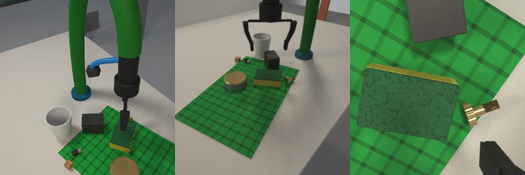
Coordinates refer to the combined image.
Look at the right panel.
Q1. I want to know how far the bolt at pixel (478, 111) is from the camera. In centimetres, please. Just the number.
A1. 27.4

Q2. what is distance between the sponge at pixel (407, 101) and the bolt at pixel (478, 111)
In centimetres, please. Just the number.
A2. 8.4

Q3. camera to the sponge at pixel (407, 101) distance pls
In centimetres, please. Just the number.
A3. 24.7

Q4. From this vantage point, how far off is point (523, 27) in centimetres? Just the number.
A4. 27.3

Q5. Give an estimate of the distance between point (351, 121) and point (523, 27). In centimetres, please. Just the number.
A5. 23.0

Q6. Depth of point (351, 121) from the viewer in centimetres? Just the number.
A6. 28.3

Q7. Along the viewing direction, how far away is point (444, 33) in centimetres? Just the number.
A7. 20.8

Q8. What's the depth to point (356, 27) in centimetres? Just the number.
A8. 25.4

